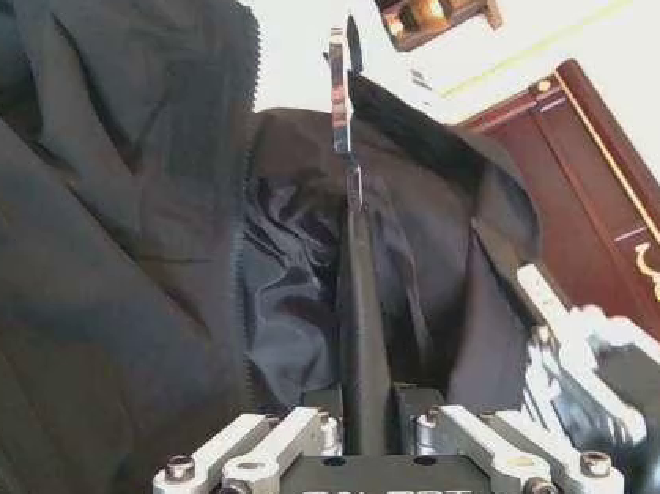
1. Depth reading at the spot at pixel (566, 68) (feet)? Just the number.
8
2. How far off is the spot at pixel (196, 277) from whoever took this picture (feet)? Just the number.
1
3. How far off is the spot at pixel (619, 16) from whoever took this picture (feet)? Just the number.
8
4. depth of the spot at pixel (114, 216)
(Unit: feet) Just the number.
1
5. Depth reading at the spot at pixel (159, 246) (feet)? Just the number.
1
